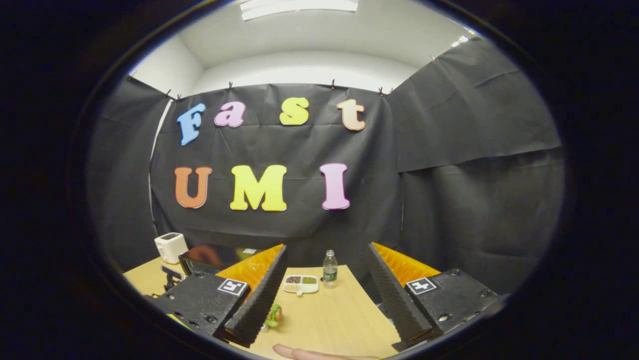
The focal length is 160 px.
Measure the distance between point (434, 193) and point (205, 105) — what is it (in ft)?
5.468

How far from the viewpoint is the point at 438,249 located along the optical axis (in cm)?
65.1

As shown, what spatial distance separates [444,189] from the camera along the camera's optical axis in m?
0.661

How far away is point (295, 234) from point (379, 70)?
1.775m

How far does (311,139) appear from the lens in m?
0.992

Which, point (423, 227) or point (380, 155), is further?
point (380, 155)

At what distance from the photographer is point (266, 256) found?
11.7 centimetres

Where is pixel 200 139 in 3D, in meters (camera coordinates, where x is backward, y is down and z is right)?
(-0.838, -0.342, -0.822)

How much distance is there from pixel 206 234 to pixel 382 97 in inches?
67.39

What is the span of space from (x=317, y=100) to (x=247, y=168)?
728 mm

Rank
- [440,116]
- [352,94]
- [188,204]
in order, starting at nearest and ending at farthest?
[440,116] < [188,204] < [352,94]

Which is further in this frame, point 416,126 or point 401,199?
point 401,199

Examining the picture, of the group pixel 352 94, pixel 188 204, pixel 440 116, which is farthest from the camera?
pixel 352 94

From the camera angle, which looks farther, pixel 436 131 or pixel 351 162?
pixel 351 162

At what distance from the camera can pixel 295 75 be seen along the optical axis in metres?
1.062

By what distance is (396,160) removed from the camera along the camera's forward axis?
3.432 feet

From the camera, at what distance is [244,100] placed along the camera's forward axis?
36.56 inches

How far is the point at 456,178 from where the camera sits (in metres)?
0.585

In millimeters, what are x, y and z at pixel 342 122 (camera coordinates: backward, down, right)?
(-1014, -467, 148)

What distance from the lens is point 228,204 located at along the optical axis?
867 mm

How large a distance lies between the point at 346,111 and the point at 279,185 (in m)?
0.733

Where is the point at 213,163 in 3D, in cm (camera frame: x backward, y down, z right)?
(-86.1, -14.6, -68.1)

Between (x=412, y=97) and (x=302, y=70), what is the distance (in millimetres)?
946
